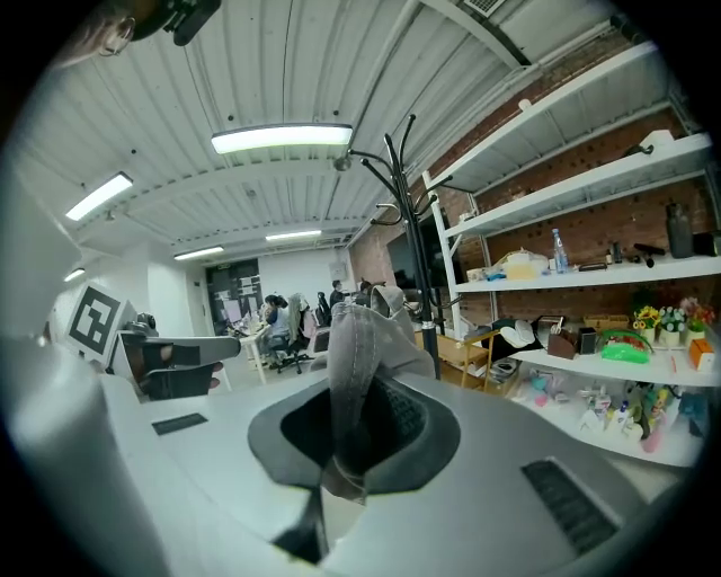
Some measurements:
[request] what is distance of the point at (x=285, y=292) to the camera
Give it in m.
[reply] The camera is 4.87 meters from the point at (x=285, y=292).
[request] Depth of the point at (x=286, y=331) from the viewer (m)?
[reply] 2.41 meters from the camera.
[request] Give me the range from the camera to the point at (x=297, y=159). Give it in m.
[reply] Somewhere near 1.81 meters.
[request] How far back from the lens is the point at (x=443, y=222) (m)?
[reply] It's roughly 1.21 meters from the lens.
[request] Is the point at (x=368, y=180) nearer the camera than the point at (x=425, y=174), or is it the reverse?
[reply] The point at (x=425, y=174) is the nearer one.
